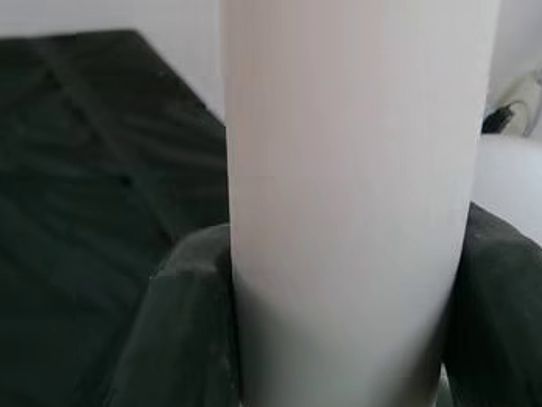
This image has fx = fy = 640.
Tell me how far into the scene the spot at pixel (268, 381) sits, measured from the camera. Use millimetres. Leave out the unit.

82

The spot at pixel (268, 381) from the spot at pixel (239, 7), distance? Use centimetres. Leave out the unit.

4.6

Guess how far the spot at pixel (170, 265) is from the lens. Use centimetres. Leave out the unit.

8.0

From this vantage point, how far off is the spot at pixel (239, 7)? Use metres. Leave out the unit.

0.065

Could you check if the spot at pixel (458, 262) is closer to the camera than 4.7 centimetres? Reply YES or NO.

NO

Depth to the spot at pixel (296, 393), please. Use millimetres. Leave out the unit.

80

